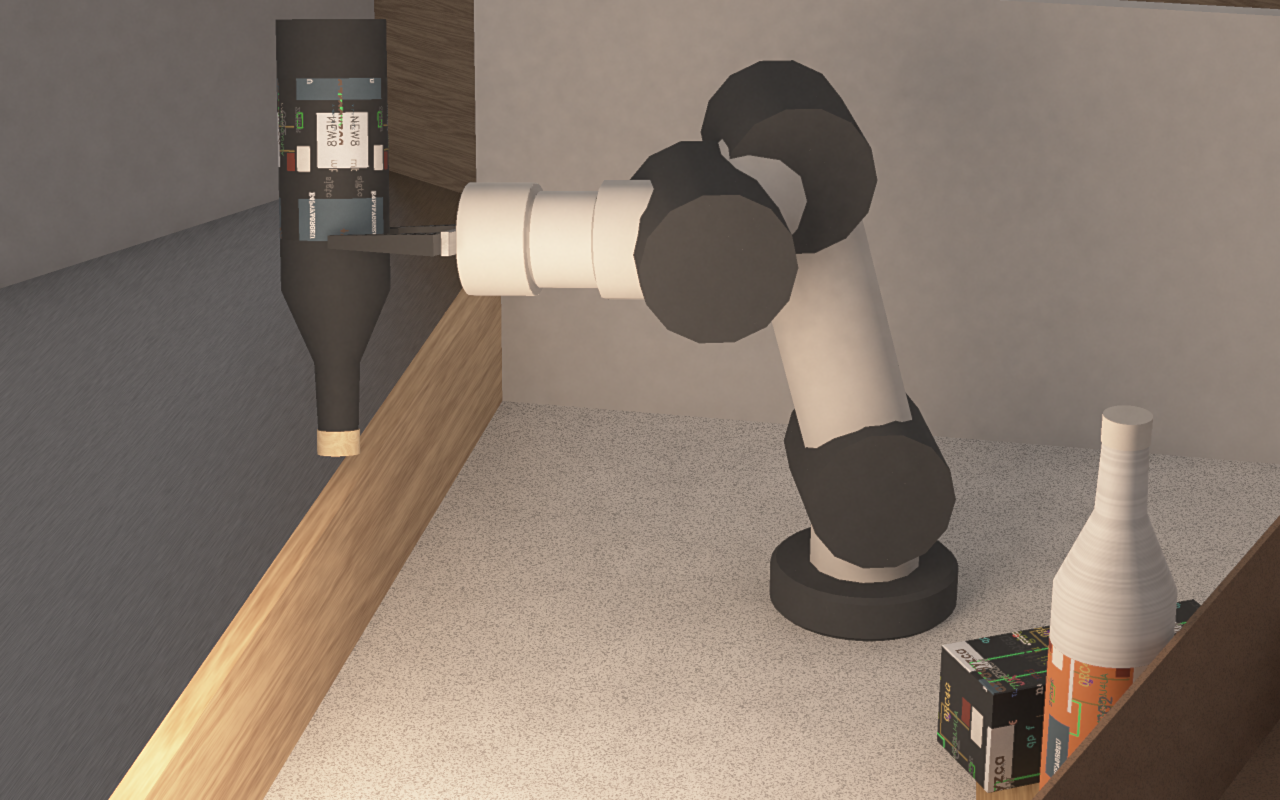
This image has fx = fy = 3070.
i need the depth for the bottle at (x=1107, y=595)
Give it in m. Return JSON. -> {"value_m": 1.85}
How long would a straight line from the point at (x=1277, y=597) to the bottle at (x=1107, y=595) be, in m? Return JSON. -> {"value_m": 0.24}
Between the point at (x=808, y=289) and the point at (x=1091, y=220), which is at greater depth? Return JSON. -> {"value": "point at (x=1091, y=220)"}
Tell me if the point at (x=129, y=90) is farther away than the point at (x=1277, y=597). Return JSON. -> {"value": true}
